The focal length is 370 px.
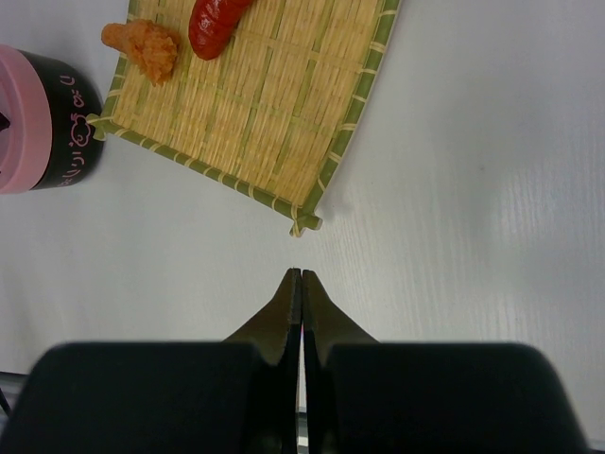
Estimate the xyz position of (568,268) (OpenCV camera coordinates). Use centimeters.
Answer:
(14.8, 2.1, 20.7)

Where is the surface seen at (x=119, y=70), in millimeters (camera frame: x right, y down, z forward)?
(-153, -132, 301)

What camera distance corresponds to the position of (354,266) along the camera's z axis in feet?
0.858

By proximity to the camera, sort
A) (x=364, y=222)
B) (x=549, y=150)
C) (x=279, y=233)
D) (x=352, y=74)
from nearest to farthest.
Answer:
(x=549, y=150)
(x=352, y=74)
(x=364, y=222)
(x=279, y=233)

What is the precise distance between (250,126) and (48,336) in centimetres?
38.7

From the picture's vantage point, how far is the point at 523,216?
0.696 ft

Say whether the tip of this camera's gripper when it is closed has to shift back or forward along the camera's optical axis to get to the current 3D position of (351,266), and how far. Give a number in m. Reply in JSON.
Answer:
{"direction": "forward", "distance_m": 0.113}

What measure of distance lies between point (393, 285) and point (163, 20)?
0.866ft

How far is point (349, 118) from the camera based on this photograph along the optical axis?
234mm

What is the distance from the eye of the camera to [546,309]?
216 mm

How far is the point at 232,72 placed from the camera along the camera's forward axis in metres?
0.269

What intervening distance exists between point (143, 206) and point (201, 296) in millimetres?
99

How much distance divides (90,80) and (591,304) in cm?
42.2

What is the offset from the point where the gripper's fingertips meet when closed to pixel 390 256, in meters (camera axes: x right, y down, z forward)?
(0.059, -0.002, 0.100)

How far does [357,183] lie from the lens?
24.9cm

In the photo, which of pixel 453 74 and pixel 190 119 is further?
pixel 190 119

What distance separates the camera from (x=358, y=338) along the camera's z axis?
8.2 centimetres

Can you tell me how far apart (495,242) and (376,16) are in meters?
0.152

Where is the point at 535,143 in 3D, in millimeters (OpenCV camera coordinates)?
(127, -49, 203)

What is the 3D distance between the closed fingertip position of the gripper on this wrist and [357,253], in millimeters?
116

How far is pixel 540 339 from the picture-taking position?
22.0cm

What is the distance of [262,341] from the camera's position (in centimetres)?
7.9

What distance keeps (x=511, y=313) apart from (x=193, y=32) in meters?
0.276

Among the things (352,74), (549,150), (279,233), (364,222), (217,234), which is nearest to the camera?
(549,150)

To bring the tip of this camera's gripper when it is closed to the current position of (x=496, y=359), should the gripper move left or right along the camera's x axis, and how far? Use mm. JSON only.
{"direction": "right", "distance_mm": 19}

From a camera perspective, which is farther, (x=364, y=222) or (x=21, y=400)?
(x=364, y=222)
